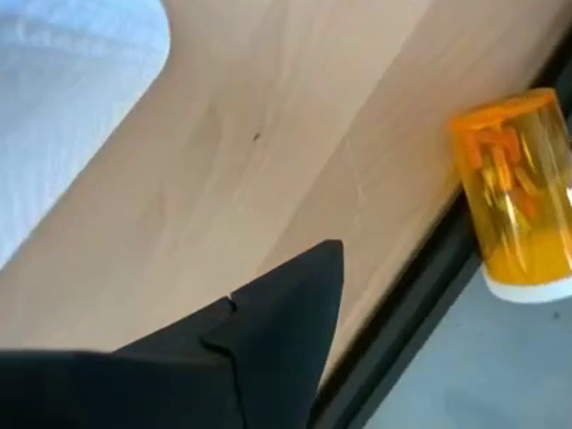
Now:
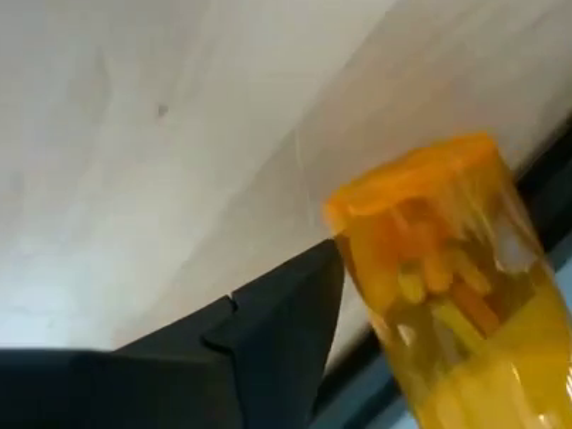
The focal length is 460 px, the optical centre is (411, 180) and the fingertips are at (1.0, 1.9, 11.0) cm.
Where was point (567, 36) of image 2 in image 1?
[505, 57]
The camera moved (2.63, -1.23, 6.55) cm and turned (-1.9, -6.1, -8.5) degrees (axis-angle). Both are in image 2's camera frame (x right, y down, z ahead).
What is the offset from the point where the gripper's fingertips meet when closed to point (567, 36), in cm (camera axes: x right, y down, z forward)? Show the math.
Match in image 1: (505, 57)
Lens distortion: small
Without the rotation = (505, 57) rotated by (1.9, 6.1, 8.5) degrees = (578, 56)
Parallax in y = 56 − 36 = 20 px
Pixels from centre = 56 − 180 = -124 px
Depth = (focal length × move down − pixels from centre × move ahead) ÷ parallax = (460 × (-1.23) − (-124) × 6.55) ÷ 20 = (-565.8 − (-812.2)) ÷ 20 = 246.4 ÷ 20 = 12.3 cm
Right of the camera = (x − centre x) × depth ÷ focal length = (567 − 411) × 12.3 ÷ 460 = 4.2 cm
Down from the camera = (y − centre y) × depth ÷ focal length = (36 − 180) × 12.3 ÷ 460 = -3.9 cm
Offset = (right, down, depth) − fingertips = (4.2, -3.9, 12.3) − (1.0, 1.9, 11.0) = (3.2, -5.8, 1.3) cm
Would closing now pinch that exact spot? no
